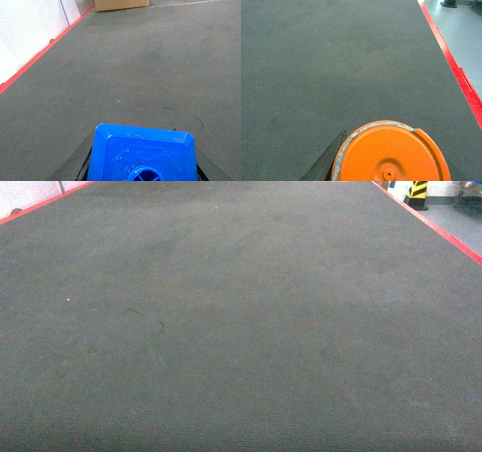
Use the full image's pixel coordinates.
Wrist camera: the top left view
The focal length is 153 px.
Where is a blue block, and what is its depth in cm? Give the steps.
Position in the image: (143, 150)
Opposite edges: (92, 152), (195, 152)
Size in pixels = 195 − 92 = 103 px
Physical size ≈ 4.7 cm
Depth = focal length × physical size / size in pixels = 153 × 4.7 / 103 = 7.0 cm
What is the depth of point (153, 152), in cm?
6.6
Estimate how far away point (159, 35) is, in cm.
75.3
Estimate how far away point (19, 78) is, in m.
0.595
